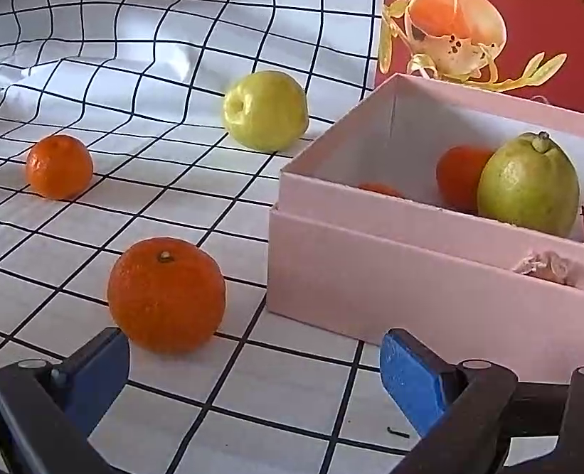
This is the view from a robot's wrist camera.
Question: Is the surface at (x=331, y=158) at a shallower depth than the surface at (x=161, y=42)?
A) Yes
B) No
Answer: A)

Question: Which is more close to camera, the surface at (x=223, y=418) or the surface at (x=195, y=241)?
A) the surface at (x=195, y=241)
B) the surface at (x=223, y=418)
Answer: B)

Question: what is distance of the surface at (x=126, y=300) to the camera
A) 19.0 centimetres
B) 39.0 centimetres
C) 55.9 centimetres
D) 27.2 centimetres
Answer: A)

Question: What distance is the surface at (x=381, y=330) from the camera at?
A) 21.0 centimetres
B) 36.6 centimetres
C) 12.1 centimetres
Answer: A)

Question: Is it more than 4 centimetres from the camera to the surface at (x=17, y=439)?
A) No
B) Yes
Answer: B)

